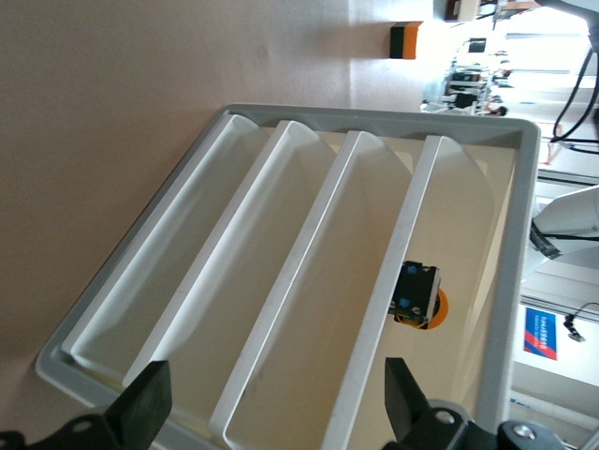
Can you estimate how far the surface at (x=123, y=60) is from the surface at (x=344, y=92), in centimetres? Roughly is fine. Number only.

48

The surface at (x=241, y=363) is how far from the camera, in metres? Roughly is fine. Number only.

0.22

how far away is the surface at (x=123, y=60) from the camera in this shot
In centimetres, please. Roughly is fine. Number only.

27

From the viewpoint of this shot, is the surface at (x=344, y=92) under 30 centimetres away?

No.

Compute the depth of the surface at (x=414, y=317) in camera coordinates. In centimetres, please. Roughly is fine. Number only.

23

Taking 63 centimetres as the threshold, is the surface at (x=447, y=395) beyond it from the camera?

No.

